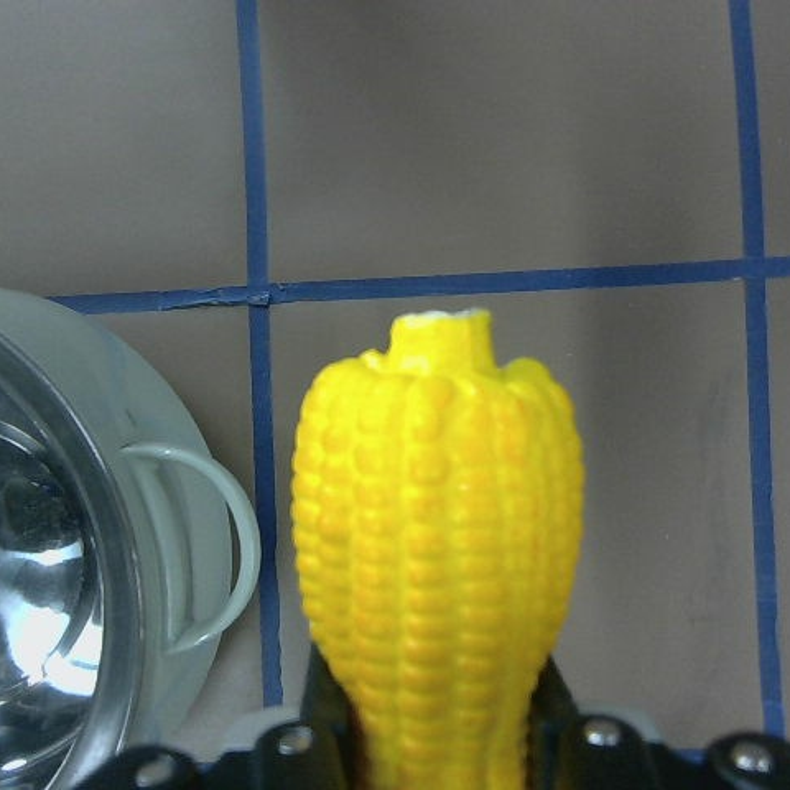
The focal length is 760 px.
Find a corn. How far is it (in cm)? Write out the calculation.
Pixel: (440, 476)
Edge pixels: (297, 550), (576, 550)
Span in the image = 576 - 297 = 279 px
Actual span ≈ 4.9 cm
Distance from the camera = focal length · actual span / span in the image = 760 · 4.9 / 279 = 13.3 cm
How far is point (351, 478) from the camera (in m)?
0.129
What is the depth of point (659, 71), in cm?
36.6
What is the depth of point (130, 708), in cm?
24.5
